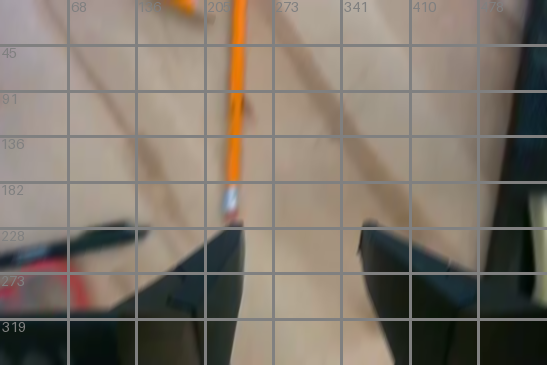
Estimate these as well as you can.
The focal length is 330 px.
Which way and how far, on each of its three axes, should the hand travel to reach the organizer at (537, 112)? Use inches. right 5, then up 1, then forward 3
